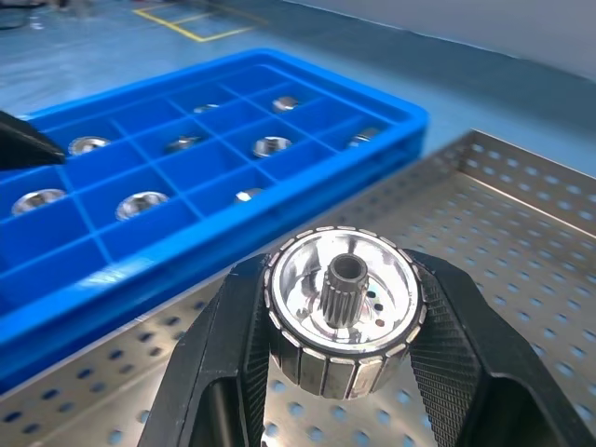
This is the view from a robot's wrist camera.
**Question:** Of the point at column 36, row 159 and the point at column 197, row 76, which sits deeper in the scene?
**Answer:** point at column 197, row 76

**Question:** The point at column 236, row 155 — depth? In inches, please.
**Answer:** 12

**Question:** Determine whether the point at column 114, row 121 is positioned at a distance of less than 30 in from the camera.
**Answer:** yep

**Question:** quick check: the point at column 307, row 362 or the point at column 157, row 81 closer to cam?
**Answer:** point at column 307, row 362

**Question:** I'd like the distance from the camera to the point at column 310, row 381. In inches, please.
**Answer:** 3

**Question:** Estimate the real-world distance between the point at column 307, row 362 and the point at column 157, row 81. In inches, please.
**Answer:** 15

